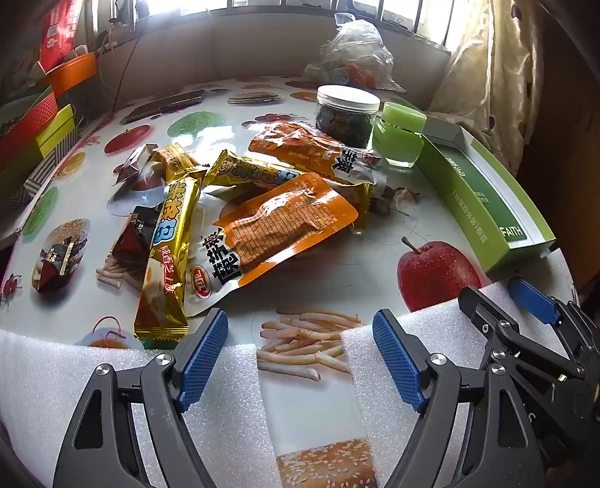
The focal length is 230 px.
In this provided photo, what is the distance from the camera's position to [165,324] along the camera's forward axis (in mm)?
104

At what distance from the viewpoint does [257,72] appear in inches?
18.64

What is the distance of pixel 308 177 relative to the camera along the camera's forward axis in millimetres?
159

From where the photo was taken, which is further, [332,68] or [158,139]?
[332,68]

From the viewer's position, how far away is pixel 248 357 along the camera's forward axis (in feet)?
0.35

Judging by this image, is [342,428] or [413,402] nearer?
[413,402]

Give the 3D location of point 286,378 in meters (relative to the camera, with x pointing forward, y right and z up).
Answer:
(0.105, -0.006, -0.064)

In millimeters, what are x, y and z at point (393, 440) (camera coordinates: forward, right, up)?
(82, 49, -97)

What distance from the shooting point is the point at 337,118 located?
0.683ft

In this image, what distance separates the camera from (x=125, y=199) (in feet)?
0.56

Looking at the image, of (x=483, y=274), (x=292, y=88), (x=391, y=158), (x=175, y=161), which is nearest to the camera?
(x=483, y=274)

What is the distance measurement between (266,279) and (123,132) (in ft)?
1.25

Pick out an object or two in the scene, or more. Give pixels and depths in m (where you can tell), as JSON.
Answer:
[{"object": "white foam strip", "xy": [75, 383]}, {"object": "clear white-lidded jar", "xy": [347, 113]}, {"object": "crumpled plastic bag", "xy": [353, 57], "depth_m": 0.376}, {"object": "desk", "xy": [375, 240], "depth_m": 0.161}, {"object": "orange packet", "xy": [277, 233], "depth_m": 0.136}, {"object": "green jar", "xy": [399, 138], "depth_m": 0.196}]

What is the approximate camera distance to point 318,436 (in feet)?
0.29

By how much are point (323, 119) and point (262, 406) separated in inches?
10.07

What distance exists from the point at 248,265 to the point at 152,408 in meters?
0.10

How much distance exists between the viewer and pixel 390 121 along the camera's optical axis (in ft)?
0.62

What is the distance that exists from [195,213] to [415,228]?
0.574 feet
